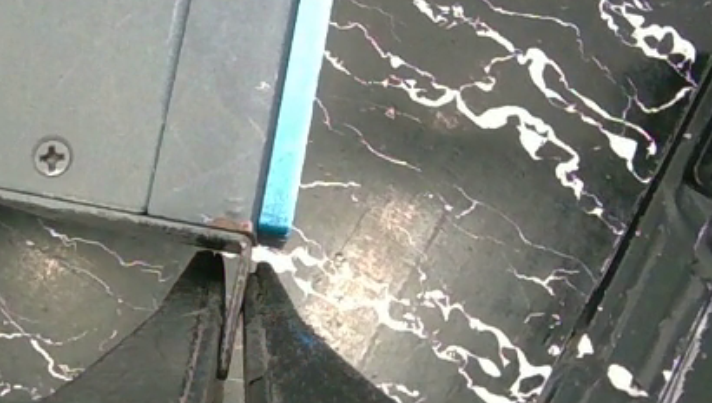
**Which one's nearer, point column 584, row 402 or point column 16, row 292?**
point column 16, row 292

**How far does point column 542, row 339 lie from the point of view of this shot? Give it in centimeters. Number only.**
47.1

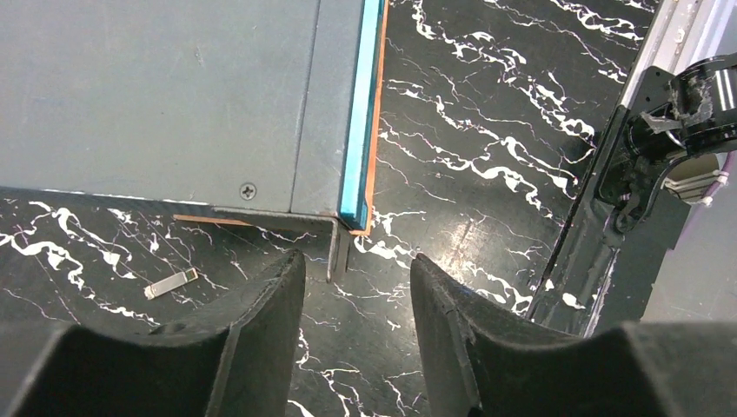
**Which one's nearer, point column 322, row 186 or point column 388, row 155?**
point column 322, row 186

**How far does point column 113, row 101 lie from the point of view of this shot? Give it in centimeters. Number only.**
12.7

